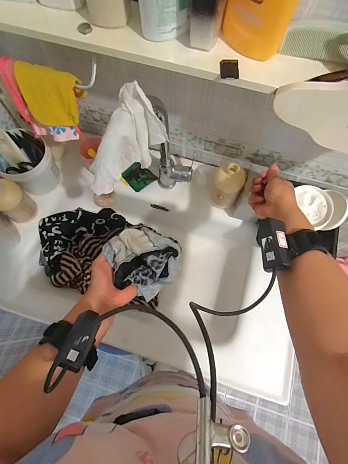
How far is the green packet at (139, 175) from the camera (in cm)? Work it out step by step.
Edge pixels: (129, 166), (147, 186)
True size ≈ 7.3 cm
Apparent size = √((147 - 129)² + (186 - 166)²) = 27 px
Focal length ≈ 250 px
Depth = focal length × true size / apparent size = 250 × 7.3 / 27 = 67.6 cm
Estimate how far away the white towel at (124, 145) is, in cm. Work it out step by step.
Edge pixels: (137, 81), (94, 193)
True size ≈ 19.3 cm
Apparent size = √((137 - 94)² + (193 - 81)²) = 120 px
Depth = focal length × true size / apparent size = 250 × 19.3 / 120 = 40.2 cm
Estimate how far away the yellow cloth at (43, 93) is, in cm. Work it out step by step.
Edge pixels: (15, 81), (81, 81)
True size ≈ 11.2 cm
Apparent size = 81 - 15 = 66 px
Depth = focal length × true size / apparent size = 250 × 11.2 / 66 = 42.4 cm
